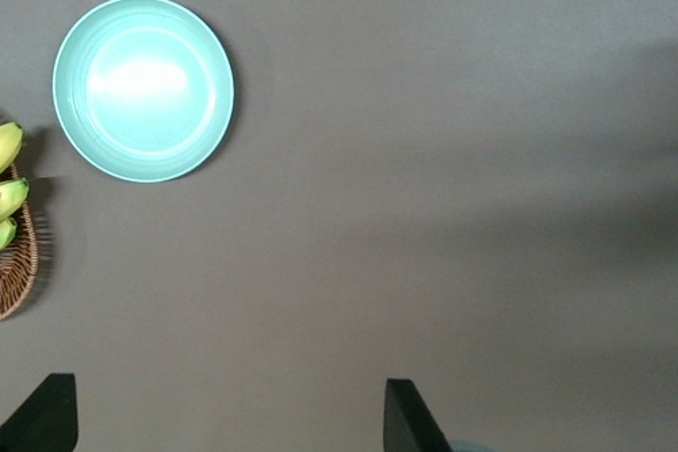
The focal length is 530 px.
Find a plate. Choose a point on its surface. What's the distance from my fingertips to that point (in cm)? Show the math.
Where the fingertips would meet: pixel (231, 408), depth ≈ 16.4 cm
Plate: pixel (141, 75), depth ≈ 58.0 cm
Ahead = object depth - fingertip depth = 58.0 - 16.4 = 41.6 cm
Right of the fingertips ≈ -12.6 cm
Down from the fingertips ≈ -21.2 cm
Straight-line distance = √(ahead² + right² + down²) = √(41.6² + (-12.6)² + (-21.2)²) = 48.4 cm
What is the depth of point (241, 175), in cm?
60.6
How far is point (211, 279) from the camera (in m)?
0.63
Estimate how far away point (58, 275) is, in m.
0.64
